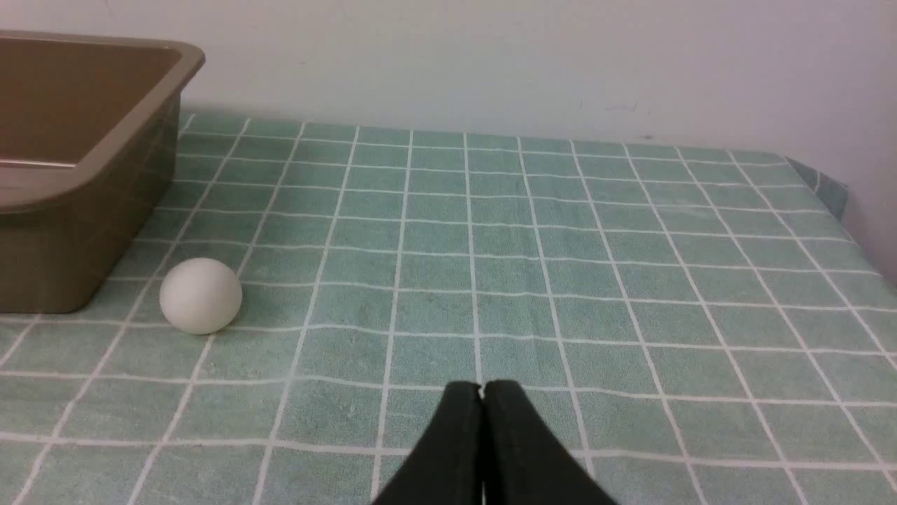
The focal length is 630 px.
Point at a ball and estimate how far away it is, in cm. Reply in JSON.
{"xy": [201, 294], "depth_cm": 32.8}
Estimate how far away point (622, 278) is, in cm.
41.8
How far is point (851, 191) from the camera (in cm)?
63.5
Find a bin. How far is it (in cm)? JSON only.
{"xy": [85, 183], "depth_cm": 30.5}
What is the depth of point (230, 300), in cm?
34.0
